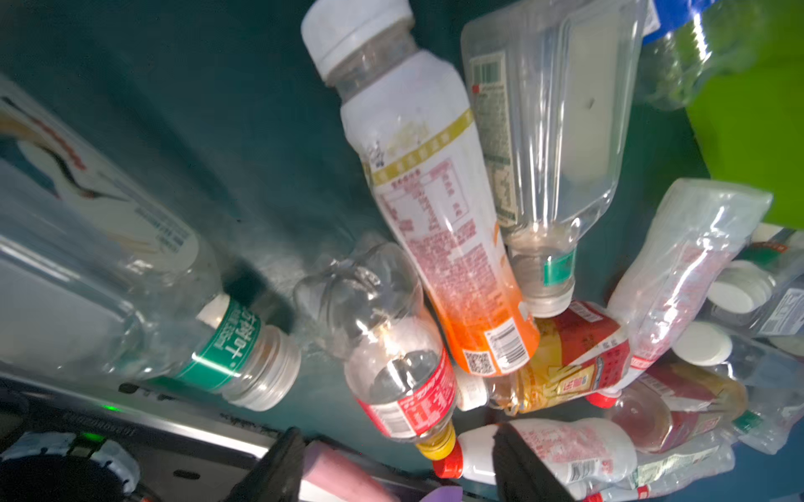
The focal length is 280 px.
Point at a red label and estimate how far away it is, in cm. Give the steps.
Pixel: (403, 419)
Edges: (375, 425), (454, 379)
Apparent span = sqrt((454 - 375)**2 + (425 - 379)**2) = 91 px
True span ~ 5.1 cm
Depth = focal length * true span / apparent span = 280 * 5.1 / 91 = 15.7 cm
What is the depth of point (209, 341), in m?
0.12
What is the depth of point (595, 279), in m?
0.25
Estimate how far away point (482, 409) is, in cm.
26.9
